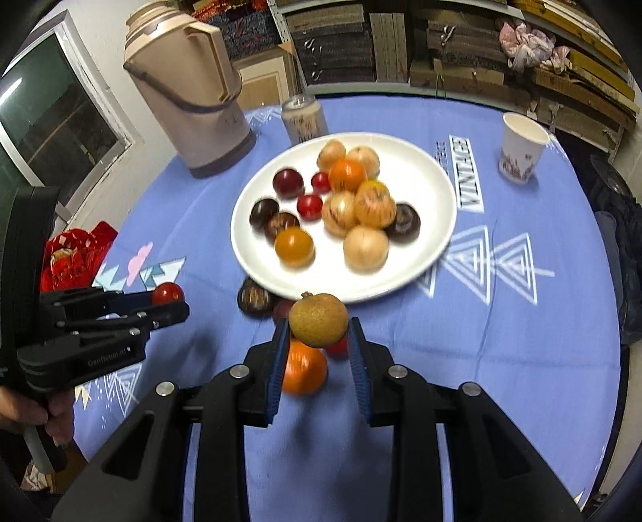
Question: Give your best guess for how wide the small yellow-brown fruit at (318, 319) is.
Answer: 3 cm

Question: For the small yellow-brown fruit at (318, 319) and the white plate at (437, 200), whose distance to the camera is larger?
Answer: the white plate

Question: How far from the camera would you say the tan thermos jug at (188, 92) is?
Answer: 28 cm

